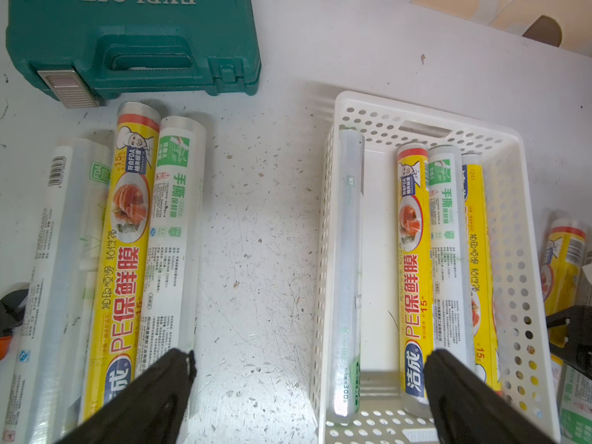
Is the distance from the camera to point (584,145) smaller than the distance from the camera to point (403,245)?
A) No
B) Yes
A)
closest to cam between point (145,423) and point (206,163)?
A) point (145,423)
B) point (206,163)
A)
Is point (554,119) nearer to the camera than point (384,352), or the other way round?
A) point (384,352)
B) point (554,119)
A)
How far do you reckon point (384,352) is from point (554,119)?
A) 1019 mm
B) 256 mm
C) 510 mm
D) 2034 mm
C)
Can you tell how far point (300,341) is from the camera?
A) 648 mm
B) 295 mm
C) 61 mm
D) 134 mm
B)
